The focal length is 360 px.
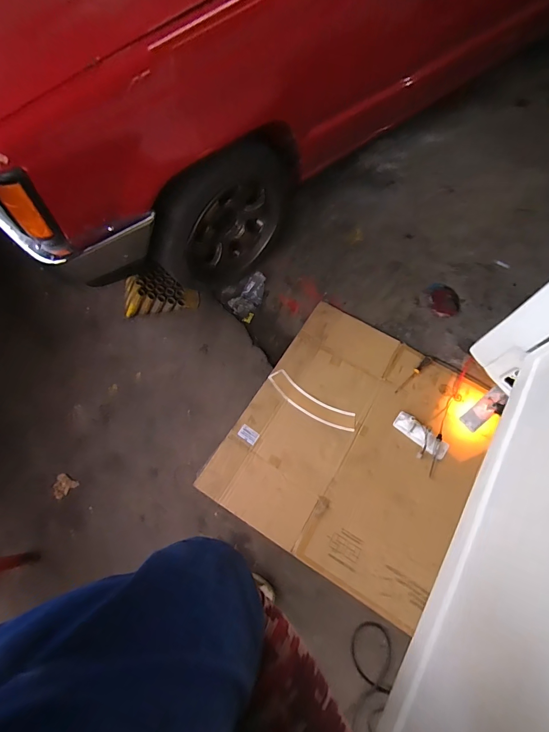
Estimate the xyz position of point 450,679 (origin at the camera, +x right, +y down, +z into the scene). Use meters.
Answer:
(0.247, 0.439, 0.498)

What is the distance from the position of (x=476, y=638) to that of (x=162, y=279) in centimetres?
154.6

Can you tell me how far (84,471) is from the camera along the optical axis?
1.371 m

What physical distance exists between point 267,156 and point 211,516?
4.630 ft

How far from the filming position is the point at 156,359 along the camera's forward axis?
155.8 cm

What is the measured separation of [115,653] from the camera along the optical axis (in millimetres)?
146

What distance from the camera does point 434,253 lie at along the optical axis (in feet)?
5.931

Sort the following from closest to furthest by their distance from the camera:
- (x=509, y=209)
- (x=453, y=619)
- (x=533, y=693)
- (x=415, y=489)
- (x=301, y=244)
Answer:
(x=533, y=693) < (x=453, y=619) < (x=415, y=489) < (x=301, y=244) < (x=509, y=209)

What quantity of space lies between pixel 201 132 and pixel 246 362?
0.959 m

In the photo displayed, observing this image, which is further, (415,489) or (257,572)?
(415,489)

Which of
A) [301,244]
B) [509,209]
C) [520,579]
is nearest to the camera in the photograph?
[520,579]

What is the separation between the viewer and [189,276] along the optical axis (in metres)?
1.432

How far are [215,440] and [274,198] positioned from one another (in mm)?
1087

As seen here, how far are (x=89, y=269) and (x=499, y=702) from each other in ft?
4.622

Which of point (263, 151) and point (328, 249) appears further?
point (328, 249)

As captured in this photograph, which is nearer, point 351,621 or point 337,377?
point 351,621

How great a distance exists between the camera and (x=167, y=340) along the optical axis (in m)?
1.583

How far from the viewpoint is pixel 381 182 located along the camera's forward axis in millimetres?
1881

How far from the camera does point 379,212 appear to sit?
6.038 feet

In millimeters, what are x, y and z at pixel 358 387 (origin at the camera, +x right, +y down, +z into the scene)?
(370, 96, 1568)

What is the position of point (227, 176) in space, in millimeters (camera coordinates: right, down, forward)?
(-173, -696, 1308)

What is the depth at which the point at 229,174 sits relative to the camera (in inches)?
51.63

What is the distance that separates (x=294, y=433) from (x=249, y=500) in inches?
12.19
